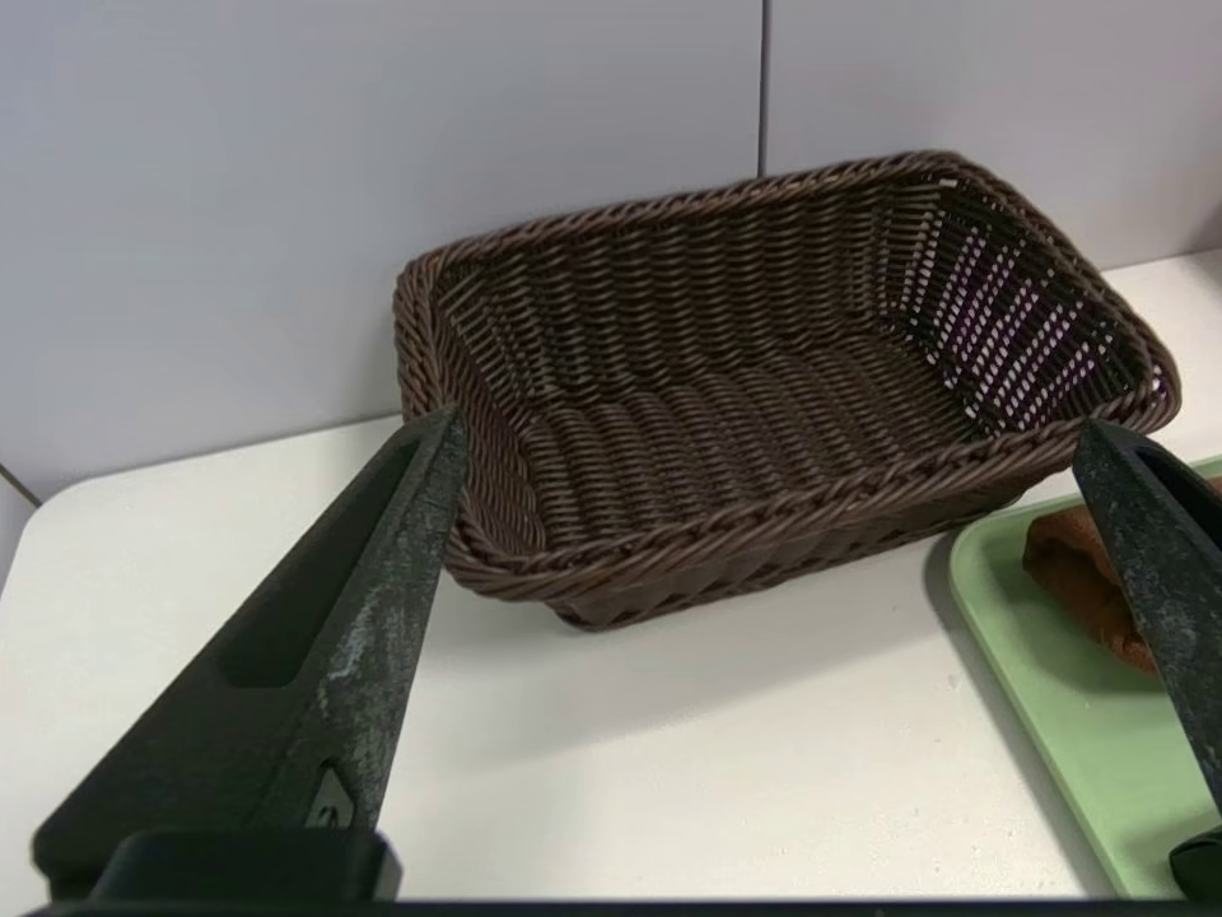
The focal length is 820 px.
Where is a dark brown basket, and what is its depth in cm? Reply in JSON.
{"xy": [772, 371], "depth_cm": 45.4}
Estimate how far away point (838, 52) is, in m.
0.371
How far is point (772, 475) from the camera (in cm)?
40.5
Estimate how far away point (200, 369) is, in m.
0.401
